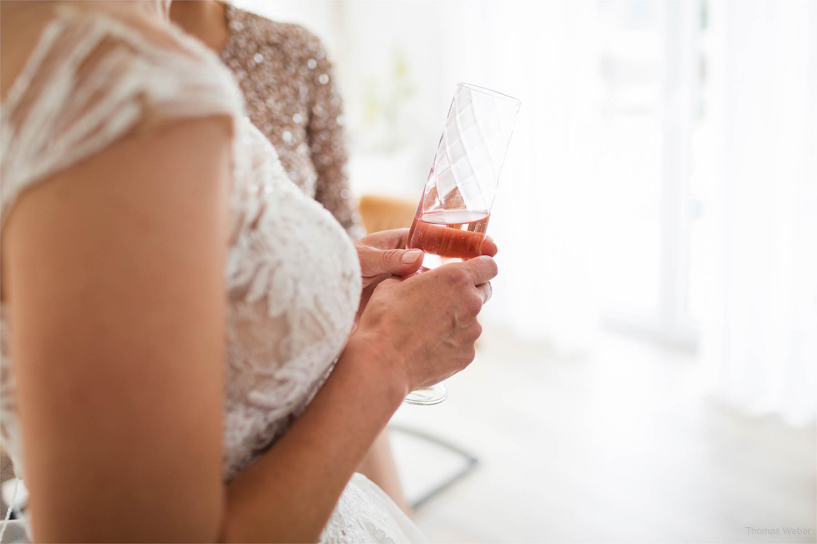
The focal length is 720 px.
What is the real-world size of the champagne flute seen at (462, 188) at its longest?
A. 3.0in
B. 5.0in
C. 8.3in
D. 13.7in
C.
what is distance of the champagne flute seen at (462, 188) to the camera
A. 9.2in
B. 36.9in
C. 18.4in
C.
